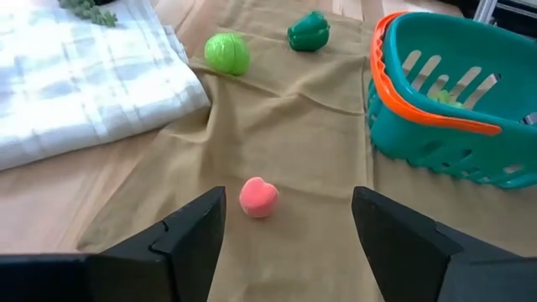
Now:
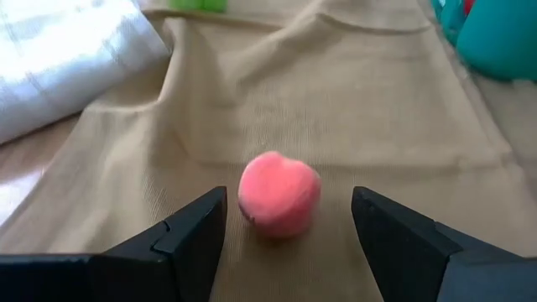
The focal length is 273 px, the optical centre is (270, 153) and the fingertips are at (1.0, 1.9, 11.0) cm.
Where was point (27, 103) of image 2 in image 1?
[131, 122]
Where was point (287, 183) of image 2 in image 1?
[263, 193]
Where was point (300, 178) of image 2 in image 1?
[269, 192]
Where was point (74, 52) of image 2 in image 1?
[159, 97]
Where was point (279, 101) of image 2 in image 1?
[267, 146]
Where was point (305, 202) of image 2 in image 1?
[270, 202]
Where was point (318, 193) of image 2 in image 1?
[276, 199]
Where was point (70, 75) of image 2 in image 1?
[156, 111]
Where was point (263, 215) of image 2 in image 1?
[251, 205]
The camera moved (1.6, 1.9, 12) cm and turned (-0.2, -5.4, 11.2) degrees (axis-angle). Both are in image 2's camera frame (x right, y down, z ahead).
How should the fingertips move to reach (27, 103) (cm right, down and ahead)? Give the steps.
Match in image 1: (131, 122)
Lens distortion: small
Corrected for the turn = (131, 122) rotated by (0.2, 5.4, -11.2) degrees = (159, 146)
Shift in x = 159 - 27 = 132 px
Pixels from centre = 159 - 270 = -111 px
Depth = (focal length * move right - pixels from centre * move ahead) / shift = (273 * 1.6 - (-111) * 12) / 132 = (436.8 - (-1332)) / 132 = 1768.8 / 132 = 13.4 cm
Right of the camera ~ -12.1 cm
Down from the camera ~ -2.5 cm
Offset = (right, down, depth) - fingertips = (-12.1, -2.5, 13.4) - (1.0, 1.9, 11.0) = (-13.1, -4.4, 2.4) cm
Would the fingertips close on that exact spot? no
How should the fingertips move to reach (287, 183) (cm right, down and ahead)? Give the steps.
Match in image 1: (263, 193)
Lens distortion: small
Corrected for the turn = (263, 193) rotated by (0.2, 5.4, -11.2) degrees = (296, 190)
Shift in x = 296 - 287 = 9 px, too small to triangulate
Depth by eye ~ 9.8 cm
Right of the camera = (x - centre x) * depth / focal length = (287 - 270) * 9.8 / 273 = 0.6 cm
Down from the camera = (y - centre y) * depth / focal length = (183 - 153) * 9.8 / 273 = 1.1 cm
Offset = (right, down, depth) - fingertips = (0.6, 1.1, 9.8) - (1.0, 1.9, 11.0) = (-0.4, -0.8, -1.2) cm
Would the fingertips close on that exact spot? maybe
